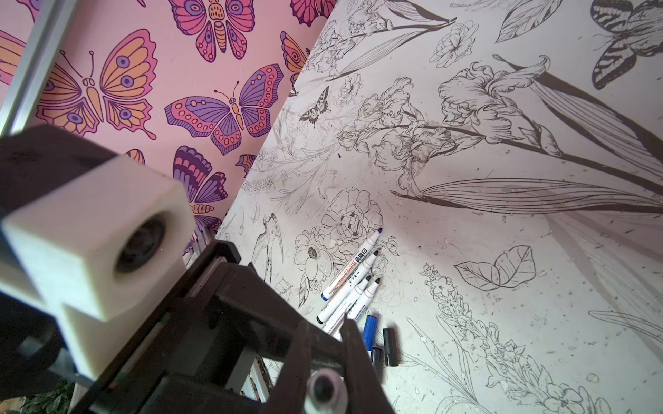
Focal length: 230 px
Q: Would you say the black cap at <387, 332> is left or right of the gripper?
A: I'd say right.
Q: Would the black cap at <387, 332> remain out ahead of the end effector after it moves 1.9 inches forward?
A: Yes.
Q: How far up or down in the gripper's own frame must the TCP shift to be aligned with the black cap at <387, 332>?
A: It's 15.6 centimeters down in the gripper's frame.
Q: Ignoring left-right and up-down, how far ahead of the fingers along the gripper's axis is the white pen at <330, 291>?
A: About 17.7 centimeters along the axis.
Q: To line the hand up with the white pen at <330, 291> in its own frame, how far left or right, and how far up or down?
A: Shift 1.0 centimeters right and 16.4 centimeters down.
